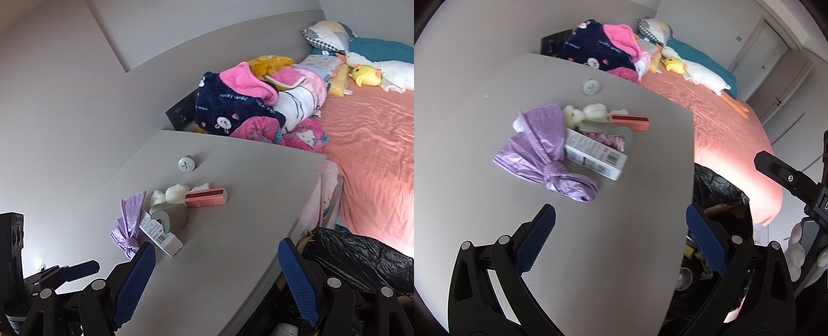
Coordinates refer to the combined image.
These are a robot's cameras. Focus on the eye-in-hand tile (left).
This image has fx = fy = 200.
What's the range from the camera to the round white cap at (186, 164) (inches)?

15.2

Between the black bag at (377, 266) and the surface at (358, 103), which is further from where the shot was taken?

surface at (358, 103)

In this image, which is closer: the surface at (211, 179) or the surface at (111, 102)?

surface at (211, 179)

How much distance separates the camera from the surface at (182, 176) (inches)?

15.7

Relative to the camera, is the surface at (307, 95) farther off than the surface at (57, 165)?

Yes.

Please tell me the depth of the surface at (185, 22) as seen from the camera. (Unit: inches)

22.8

Can you estimate how far the surface at (185, 22) is from the round white cap at (186, 164) (inches)?

22.0

